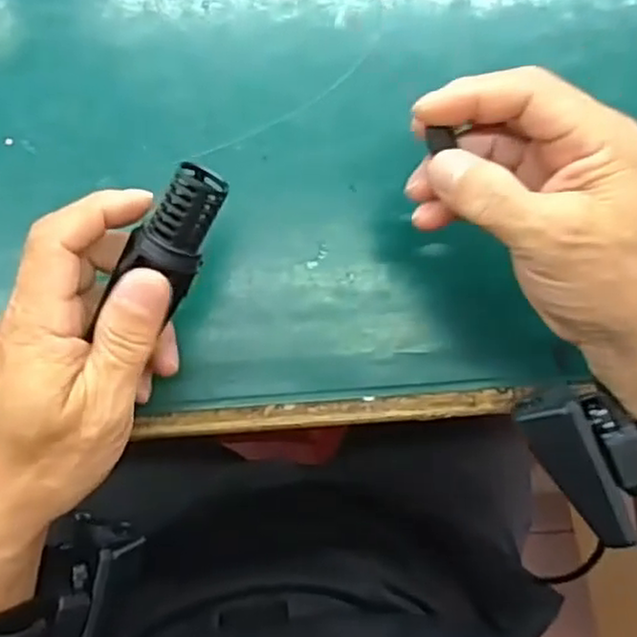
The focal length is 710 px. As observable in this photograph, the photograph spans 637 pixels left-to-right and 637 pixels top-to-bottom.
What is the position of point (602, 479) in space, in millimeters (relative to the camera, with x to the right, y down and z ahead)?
(120, 67, 309)

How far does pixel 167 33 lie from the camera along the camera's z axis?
0.364m

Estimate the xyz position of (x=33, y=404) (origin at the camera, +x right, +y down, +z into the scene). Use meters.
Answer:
(-0.107, 0.031, 0.265)

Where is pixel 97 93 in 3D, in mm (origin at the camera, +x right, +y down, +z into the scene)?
(-116, -119, 360)

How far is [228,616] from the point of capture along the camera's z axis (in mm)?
410

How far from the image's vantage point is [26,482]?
27.4 centimetres

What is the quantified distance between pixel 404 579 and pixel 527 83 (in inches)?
11.53

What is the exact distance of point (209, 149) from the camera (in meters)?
0.362

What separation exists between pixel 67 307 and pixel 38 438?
0.051 metres

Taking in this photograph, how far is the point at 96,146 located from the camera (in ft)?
1.177

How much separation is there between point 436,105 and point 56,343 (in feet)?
0.583

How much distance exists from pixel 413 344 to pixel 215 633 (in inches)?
7.50

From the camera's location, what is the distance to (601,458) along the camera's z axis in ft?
1.001

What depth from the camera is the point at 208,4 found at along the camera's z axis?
1.207ft

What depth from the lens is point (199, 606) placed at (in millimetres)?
423

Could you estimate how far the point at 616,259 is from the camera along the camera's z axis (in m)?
0.267

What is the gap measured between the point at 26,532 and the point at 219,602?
17.1 centimetres
